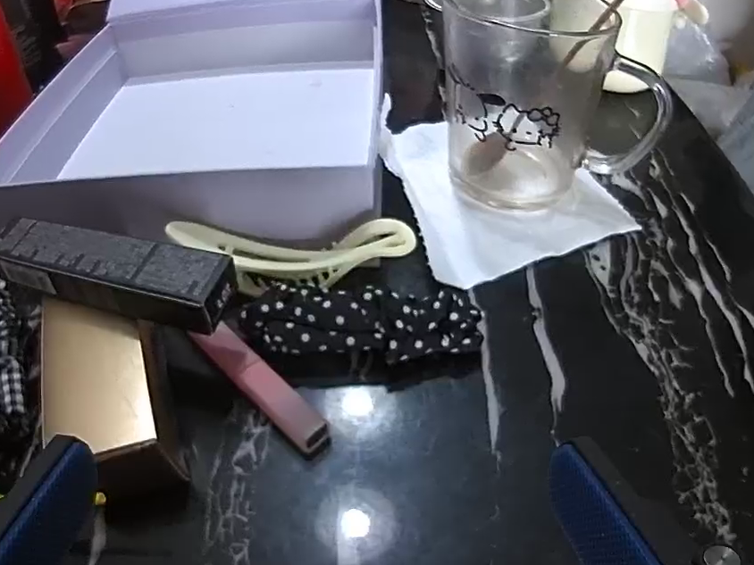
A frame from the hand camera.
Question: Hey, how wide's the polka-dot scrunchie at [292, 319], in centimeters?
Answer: It's about 2.5 centimeters across.

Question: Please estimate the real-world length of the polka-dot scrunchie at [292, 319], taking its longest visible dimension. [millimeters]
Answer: Maybe 98 millimeters.

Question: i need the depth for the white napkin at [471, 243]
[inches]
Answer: That's 10.5 inches.

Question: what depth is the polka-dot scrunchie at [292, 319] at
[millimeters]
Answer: Looks like 219 millimeters.

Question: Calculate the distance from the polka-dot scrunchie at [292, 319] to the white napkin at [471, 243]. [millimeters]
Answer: Roughly 104 millimeters.

